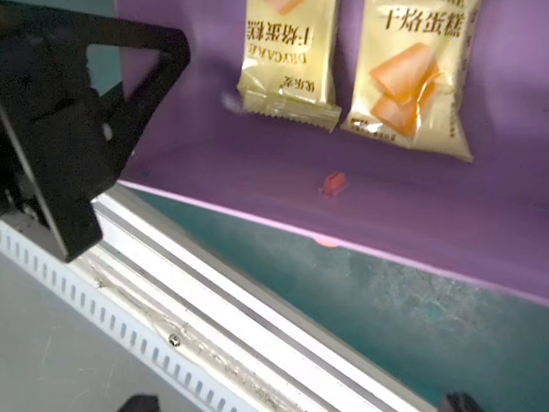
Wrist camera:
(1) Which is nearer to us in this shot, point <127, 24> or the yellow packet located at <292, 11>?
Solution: Point <127, 24>.
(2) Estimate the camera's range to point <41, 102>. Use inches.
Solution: ~5.8 in.
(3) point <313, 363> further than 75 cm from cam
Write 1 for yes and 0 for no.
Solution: 0
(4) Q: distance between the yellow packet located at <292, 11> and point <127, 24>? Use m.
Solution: ~0.084 m.
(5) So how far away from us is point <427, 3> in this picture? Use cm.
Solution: ~18.4 cm.
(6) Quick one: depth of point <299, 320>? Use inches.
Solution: ~12.1 in.
